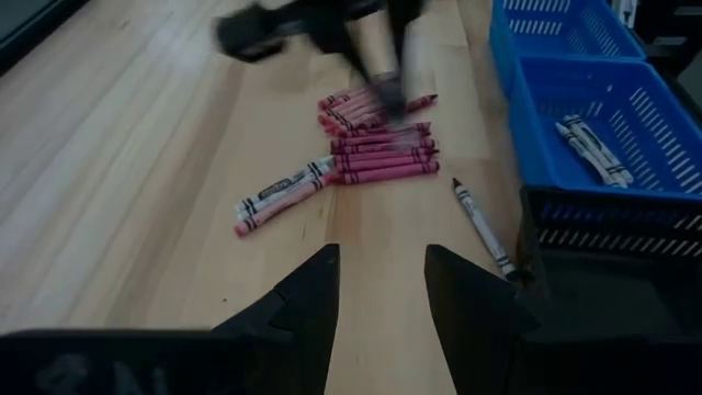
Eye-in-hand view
Relative to the camera, the surface at x=95, y=51 sits at a depth of 42 cm.
The surface at x=294, y=106 sits 35 cm from the camera.
The distance between the lens and the surface at x=497, y=251 is 25 cm.
The surface at x=69, y=300 has a depth from the camera of 23 cm.
